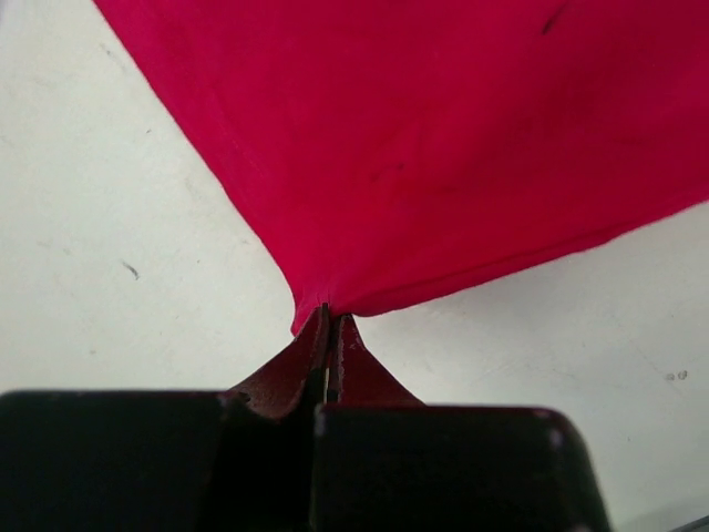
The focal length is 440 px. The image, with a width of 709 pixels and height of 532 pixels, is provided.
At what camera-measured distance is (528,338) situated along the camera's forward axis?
0.209m

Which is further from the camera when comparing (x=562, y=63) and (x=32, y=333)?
(x=32, y=333)

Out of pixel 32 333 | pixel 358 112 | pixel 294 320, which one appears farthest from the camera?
pixel 32 333

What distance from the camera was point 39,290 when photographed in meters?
0.257

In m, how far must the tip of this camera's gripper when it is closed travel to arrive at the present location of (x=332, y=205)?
0.071

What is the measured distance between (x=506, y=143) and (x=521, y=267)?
0.186 ft

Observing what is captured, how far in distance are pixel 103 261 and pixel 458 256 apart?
0.192 m

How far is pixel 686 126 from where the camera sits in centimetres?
16.1

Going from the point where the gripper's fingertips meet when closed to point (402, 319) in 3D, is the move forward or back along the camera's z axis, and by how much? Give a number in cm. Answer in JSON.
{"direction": "forward", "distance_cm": 7.0}

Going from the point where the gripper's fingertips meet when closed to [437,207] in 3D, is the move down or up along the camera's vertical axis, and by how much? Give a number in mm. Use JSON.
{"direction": "up", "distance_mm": 44}

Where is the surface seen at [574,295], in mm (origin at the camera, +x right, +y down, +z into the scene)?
(101, 12, 197)

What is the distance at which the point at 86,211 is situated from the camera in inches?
9.08

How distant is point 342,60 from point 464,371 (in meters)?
0.159

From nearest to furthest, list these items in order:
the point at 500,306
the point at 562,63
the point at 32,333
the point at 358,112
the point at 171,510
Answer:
the point at 171,510
the point at 562,63
the point at 358,112
the point at 500,306
the point at 32,333

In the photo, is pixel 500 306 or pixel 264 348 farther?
pixel 264 348

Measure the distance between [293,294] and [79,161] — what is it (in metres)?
0.130

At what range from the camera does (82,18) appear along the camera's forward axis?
19.4 cm

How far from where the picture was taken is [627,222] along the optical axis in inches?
7.14

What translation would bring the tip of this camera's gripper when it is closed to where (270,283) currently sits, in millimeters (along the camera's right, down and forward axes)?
(-37, -10, 76)

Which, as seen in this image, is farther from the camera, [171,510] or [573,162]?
[573,162]

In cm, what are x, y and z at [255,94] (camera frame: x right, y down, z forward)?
(-4.3, -7.7, 19.1)

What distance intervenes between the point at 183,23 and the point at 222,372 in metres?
0.180

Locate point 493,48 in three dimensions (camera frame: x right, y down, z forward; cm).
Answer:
(5.4, -8.4, 16.4)

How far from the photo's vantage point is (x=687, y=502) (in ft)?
0.740

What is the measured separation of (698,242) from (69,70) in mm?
293

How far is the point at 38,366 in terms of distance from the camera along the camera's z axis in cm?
28.1

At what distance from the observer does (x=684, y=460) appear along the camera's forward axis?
0.217m
